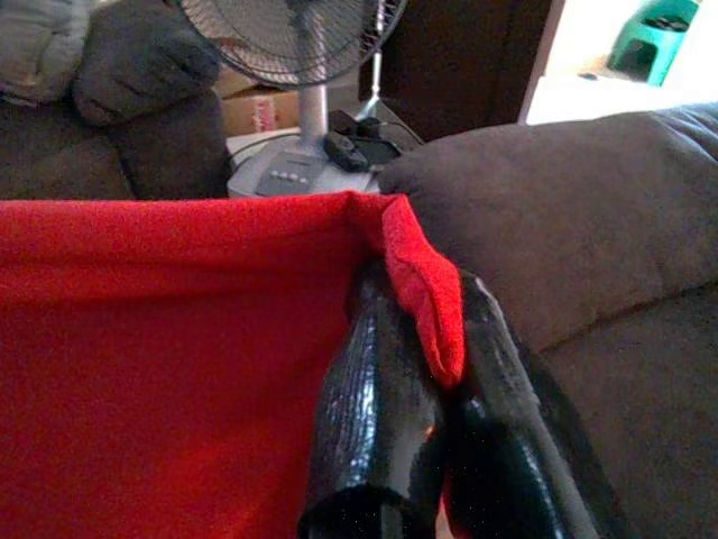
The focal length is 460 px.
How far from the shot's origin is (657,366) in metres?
0.452

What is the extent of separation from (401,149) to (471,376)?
34.83 inches

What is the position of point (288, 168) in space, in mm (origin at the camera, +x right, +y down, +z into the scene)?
(-126, -169, 809)

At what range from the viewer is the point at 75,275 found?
9.0 cm

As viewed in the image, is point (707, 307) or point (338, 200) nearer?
point (338, 200)

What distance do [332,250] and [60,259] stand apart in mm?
53

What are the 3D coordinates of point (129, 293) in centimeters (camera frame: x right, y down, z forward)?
(-4.9, 0.6, 9.6)

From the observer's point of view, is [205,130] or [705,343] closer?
[705,343]

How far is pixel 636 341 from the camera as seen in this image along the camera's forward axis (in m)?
0.476

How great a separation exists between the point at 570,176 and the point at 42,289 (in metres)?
0.506

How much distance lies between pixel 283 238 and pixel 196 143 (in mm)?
928

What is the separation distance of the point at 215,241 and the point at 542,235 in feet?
1.369

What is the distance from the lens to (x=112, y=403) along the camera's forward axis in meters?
0.107

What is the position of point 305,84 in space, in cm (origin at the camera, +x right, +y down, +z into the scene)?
(-7.9, -26.3, 66.7)

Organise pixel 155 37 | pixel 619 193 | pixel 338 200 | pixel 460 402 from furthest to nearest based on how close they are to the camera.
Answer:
pixel 155 37 → pixel 619 193 → pixel 338 200 → pixel 460 402

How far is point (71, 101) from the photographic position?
88.2 centimetres

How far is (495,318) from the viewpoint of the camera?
0.065 meters

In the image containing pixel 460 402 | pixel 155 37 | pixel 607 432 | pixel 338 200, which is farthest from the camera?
pixel 155 37

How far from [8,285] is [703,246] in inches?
25.72

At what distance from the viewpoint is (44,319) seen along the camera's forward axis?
9.8 cm

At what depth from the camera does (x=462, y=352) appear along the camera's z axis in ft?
0.198

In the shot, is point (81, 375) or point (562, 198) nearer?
point (81, 375)

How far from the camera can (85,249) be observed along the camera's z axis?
0.283 feet
